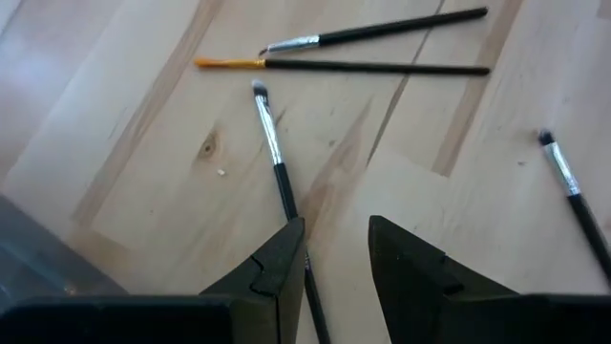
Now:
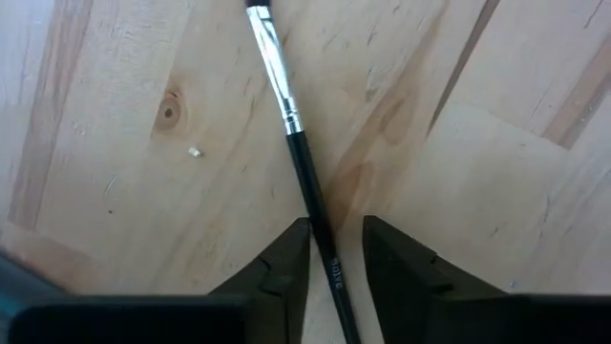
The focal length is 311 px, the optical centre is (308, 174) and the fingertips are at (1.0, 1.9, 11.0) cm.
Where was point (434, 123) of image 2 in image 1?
[370, 160]
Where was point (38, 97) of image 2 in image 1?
[124, 134]
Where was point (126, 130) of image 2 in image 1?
[178, 157]
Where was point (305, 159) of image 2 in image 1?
[284, 181]
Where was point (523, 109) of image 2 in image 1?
[419, 154]
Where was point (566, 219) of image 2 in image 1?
[455, 221]
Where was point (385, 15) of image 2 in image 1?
[339, 102]
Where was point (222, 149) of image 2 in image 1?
[239, 171]
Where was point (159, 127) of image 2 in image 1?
[200, 156]
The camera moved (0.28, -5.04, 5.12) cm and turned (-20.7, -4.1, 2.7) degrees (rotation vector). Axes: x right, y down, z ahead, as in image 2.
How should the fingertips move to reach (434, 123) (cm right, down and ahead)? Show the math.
Same point in image 1: (370, 160)
Lens distortion: small
Without the rotation = (370, 160) rotated by (20.7, 4.1, -2.7) degrees = (397, 35)
Parallax in y = 35 - 123 = -88 px
Pixels from centre = 35 - 174 = -139 px
Depth = (focal length * move down - pixels from centre * move ahead) / parallax = (311 * (-5.04) - (-139) * 5.12) / (-88) = (-1567.44 - (-711.68)) / (-88) = -855.76 / (-88) = 9.7 cm
Right of the camera = (x - centre x) * depth / focal length = (434 - 308) * 9.7 / 311 = 3.9 cm
Down from the camera = (y - centre y) * depth / focal length = (123 - 174) * 9.7 / 311 = -1.6 cm
Offset = (right, down, depth) - fingertips = (3.9, -1.6, 9.7) - (1.0, 1.9, 11.0) = (2.9, -3.5, -1.3) cm
Between the fingers? no
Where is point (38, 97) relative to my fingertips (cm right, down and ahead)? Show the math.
Same point in image 1: (124, 134)
Lens distortion: small
Without the rotation = (124, 134) rotated by (20.7, 4.1, -2.7) degrees = (130, 22)
Parallax in x = 130 - 38 = 92 px
Pixels from centre = 130 - 308 = -178 px
Depth = (focal length * move right - pixels from centre * move ahead) / parallax = (311 * 0.28 - (-178) * 5.12) / 92 = (87.08 - (-911.36)) / 92 = 998.44 / 92 = 10.9 cm
Right of the camera = (x - centre x) * depth / focal length = (38 - 308) * 10.9 / 311 = -9.5 cm
Down from the camera = (y - centre y) * depth / focal length = (97 - 174) * 10.9 / 311 = -2.7 cm
Offset = (right, down, depth) - fingertips = (-9.5, -2.7, 10.9) - (1.0, 1.9, 11.0) = (-10.5, -4.6, -0.1) cm
Between the fingers? no
